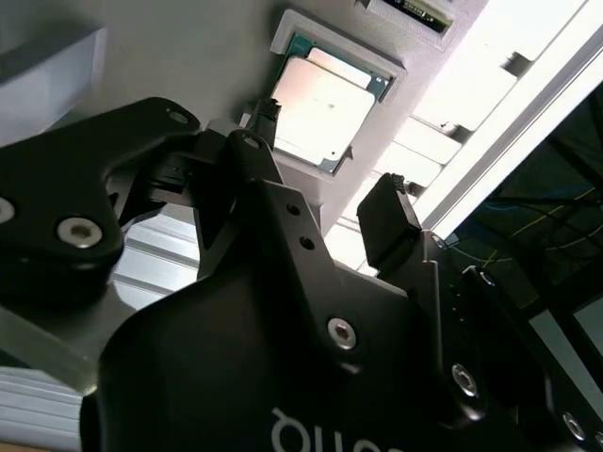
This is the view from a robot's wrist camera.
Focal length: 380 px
Tell me the distance between the camera and point (x=591, y=246). [inches]
52.8 inches

hey which is further back, point (x=531, y=72) or point (x=47, y=226)
point (x=531, y=72)

Does the gap between the lens and point (x=245, y=78) exceed 5 inches?
yep

Distance of point (x=462, y=74) from the lens? [inches]
7.0 inches

